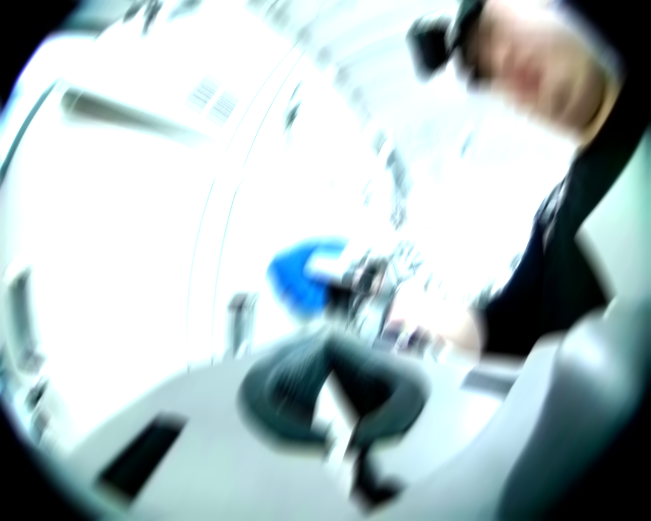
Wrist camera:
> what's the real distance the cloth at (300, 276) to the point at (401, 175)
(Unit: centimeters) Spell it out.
five hundred thirty-seven centimetres
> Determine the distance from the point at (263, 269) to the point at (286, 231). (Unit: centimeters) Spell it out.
seven centimetres
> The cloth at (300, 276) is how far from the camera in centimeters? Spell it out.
twenty-two centimetres
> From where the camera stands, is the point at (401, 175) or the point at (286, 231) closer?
the point at (286, 231)
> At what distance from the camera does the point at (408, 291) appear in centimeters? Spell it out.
twenty-two centimetres
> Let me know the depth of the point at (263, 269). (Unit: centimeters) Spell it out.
twenty-one centimetres
